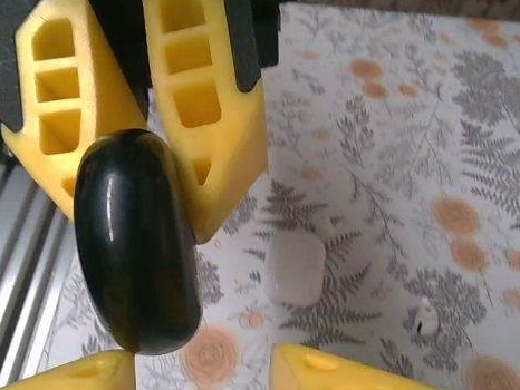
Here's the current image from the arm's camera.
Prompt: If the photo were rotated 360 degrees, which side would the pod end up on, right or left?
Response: left

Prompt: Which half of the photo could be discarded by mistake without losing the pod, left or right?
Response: right

